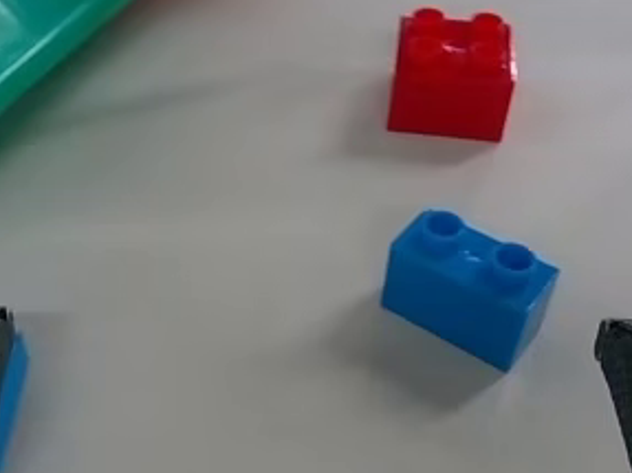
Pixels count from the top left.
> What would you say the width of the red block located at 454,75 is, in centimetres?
Around 3.1 centimetres.
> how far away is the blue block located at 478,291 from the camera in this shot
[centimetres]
Around 18.3 centimetres.
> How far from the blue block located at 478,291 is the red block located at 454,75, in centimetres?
Around 7.9 centimetres.
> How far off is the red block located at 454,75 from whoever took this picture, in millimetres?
Around 235 millimetres.
